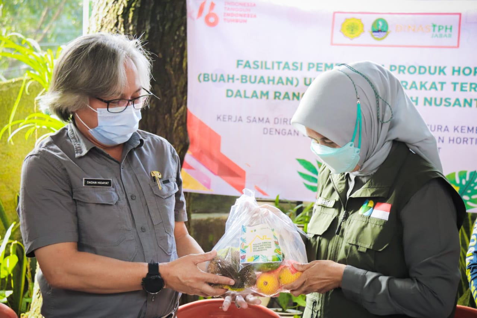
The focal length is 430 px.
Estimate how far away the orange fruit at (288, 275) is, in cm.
156.1
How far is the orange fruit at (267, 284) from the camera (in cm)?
154.3
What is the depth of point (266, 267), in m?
1.532
